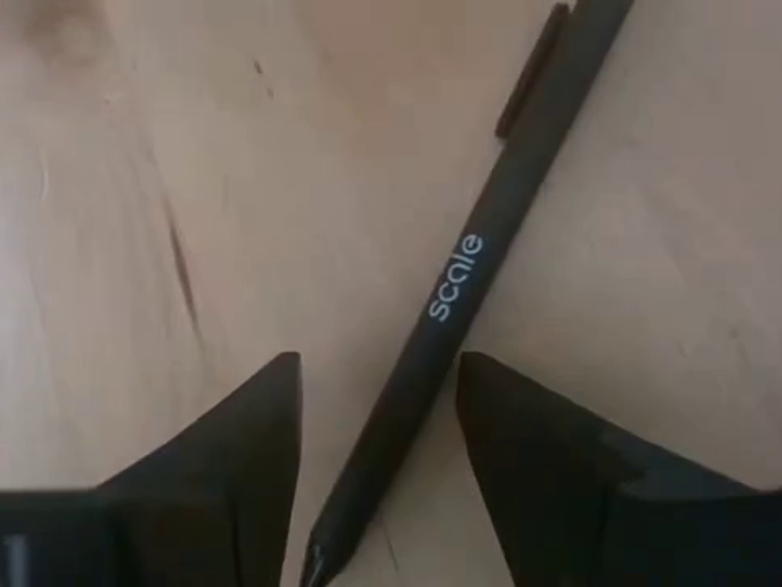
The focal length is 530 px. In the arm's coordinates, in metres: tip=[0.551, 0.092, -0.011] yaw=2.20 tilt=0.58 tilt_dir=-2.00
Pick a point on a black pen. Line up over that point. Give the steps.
Black pen: pixel (466, 269)
Where the gripper would land: (387, 381)
Offset right in the picture ≈ 0.018 m
Offset up in the picture ≈ 0.021 m
Picture right, in the arm's axes = (cos(yaw), sin(yaw)) = (cos(2.20), sin(2.20)) = (-0.589, 0.808)
Picture up, in the arm's axes = (-sin(yaw), cos(yaw)) = (-0.808, -0.589)
Move = offset right * picture right + offset up * picture up = 0.018 * (-0.589, 0.808) + 0.021 * (-0.808, -0.589) = (-0.028, 0.002) m
Goal = tip + move = (0.551, 0.092) + (-0.028, 0.002) = (0.523, 0.094) m
Distance to move = sqrt((-0.028)^2 + 0.002^2) = 0.028 m
Already lined up (within 0.02 m)? 0.028 >= 0.02, so no
